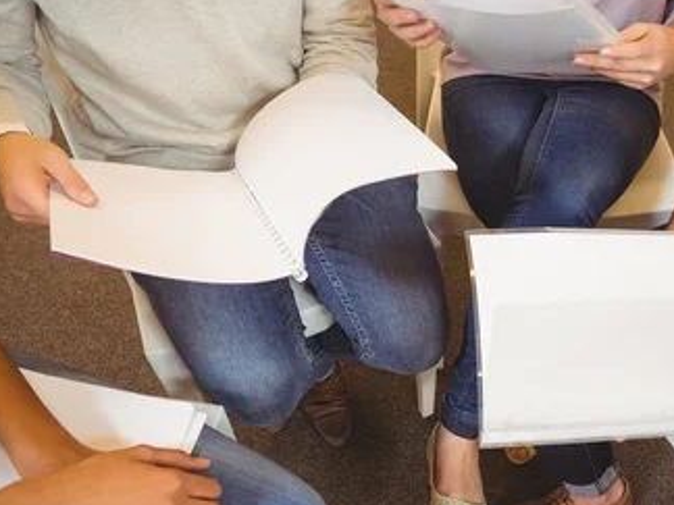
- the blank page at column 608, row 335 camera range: 34.9 inches
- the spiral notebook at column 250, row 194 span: 16.5 inches
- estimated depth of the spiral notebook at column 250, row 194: 41.5 inches
